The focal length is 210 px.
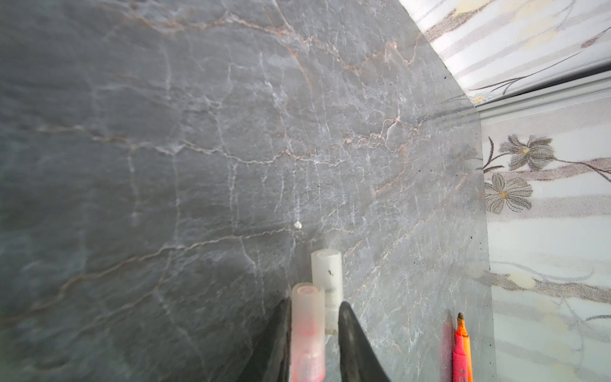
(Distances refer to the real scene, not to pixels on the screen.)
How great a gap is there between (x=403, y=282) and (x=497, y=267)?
57.3 centimetres

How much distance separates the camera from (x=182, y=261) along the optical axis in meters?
0.072

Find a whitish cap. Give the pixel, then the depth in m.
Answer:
[326, 274], 0.104 m

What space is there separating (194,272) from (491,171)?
72.9cm

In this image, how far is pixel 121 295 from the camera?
0.200 ft

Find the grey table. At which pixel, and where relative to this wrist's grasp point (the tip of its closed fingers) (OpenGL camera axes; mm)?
(165, 165), offset (-48, 58, 24)

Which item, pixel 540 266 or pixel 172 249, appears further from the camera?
pixel 540 266

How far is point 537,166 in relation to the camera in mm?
513

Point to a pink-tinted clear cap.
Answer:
(307, 327)

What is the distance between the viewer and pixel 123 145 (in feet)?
0.207

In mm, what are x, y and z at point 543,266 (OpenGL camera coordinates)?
(549, -174, -507)

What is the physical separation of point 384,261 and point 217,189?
0.445 feet

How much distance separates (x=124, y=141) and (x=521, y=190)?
0.746 m

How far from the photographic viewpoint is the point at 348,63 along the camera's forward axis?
0.481 feet

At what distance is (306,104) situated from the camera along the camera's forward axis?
0.116 meters

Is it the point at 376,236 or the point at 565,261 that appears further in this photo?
the point at 565,261

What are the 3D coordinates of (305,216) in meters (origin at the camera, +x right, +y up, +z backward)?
(-0.003, -0.014, -0.111)

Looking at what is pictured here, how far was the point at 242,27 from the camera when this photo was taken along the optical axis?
0.302ft

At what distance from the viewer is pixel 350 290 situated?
0.134 metres

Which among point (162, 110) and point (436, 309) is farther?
point (436, 309)
